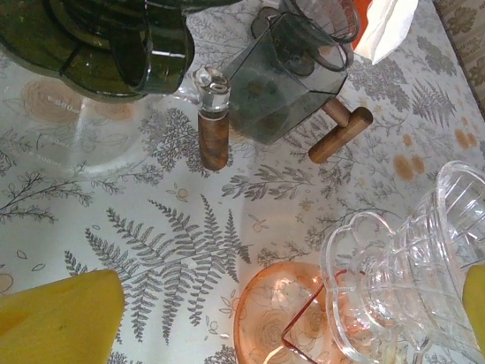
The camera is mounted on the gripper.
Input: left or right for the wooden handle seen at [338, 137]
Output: Confirmed: right.
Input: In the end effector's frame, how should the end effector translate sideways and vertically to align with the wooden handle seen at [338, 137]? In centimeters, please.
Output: The gripper should go 4.8cm right and 5.3cm down.
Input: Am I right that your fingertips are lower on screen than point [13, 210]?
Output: Yes.
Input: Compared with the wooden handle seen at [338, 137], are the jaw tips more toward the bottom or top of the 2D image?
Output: The jaw tips are closer to the bottom edge than the wooden handle seen at [338, 137].
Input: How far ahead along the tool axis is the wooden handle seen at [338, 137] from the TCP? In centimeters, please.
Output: I'd say 23.3cm.
